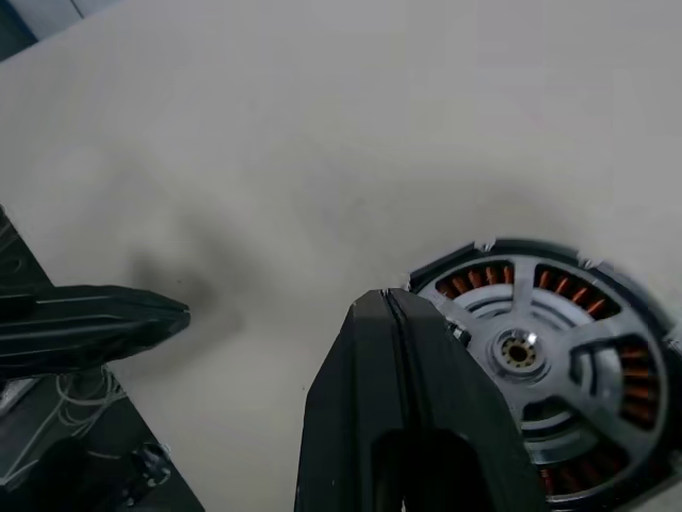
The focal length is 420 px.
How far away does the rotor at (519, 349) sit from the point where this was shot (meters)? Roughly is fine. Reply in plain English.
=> From the lens, the rotor at (519, 349) is about 0.11 m away.
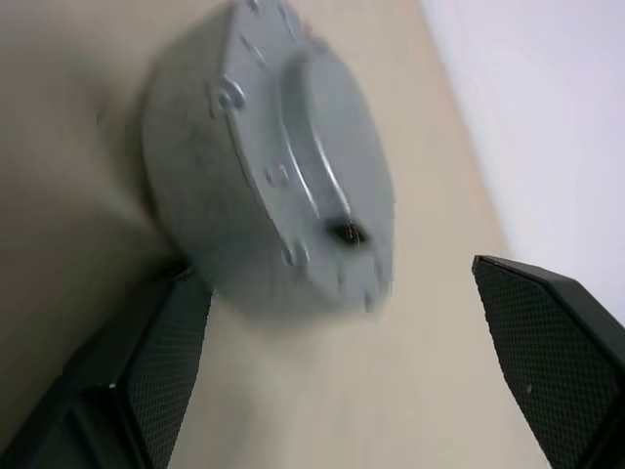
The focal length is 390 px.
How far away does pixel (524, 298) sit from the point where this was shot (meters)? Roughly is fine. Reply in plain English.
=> From the lens, pixel (524, 298) is about 0.08 m away.
